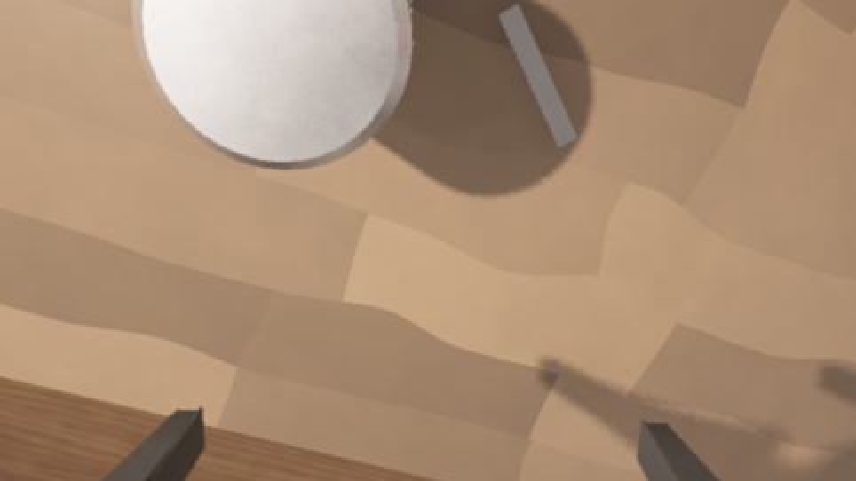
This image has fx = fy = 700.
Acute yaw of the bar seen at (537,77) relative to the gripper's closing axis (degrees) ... 60°
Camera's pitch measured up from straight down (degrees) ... 25°
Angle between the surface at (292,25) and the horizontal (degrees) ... 0°
